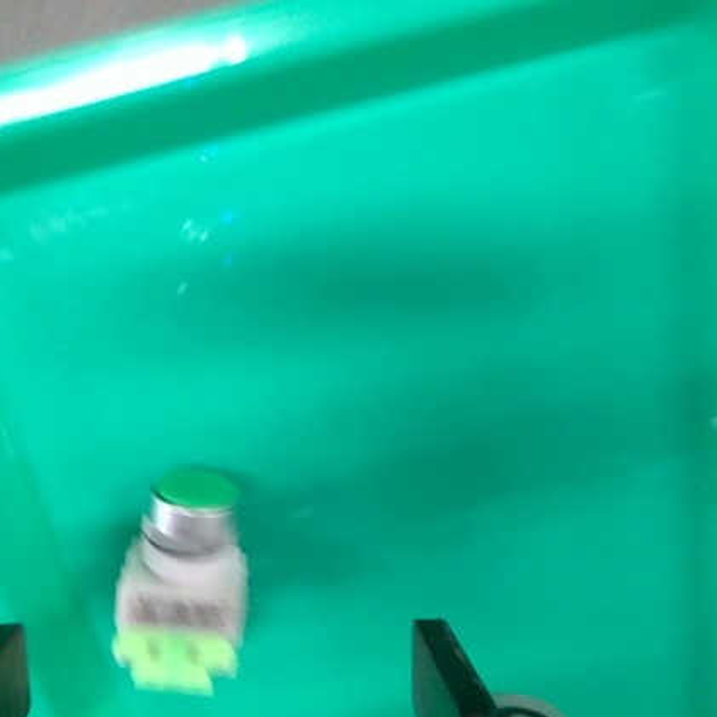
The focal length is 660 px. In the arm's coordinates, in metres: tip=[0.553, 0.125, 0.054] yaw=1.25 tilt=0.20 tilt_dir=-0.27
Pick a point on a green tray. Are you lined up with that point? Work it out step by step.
Green tray: pixel (438, 271)
Going straight down, the gripper lands at: (227, 591)
Gap right in the picture ≈ 0.064 m
Gap up in the picture ≈ 0.090 m
Picture right, in the arm's axes = (cos(yaw), sin(yaw)) = (cos(1.25), sin(1.25)) = (0.315, 0.949)
Picture up, in the arm's axes = (-sin(yaw), cos(yaw)) = (-0.949, 0.315)
Move = gap right × picture right + gap up × picture up = 0.064 × (0.315, 0.949) + 0.090 × (-0.949, 0.315) = (-0.065, 0.089) m
Goal = tip + move = (0.553, 0.125) + (-0.065, 0.089) = (0.488, 0.214) m
Distance to move = √((-0.065)² + 0.089²) = 0.110 m
Lined up (within 0.02 m)? 0.110 ≥ 0.02, so no
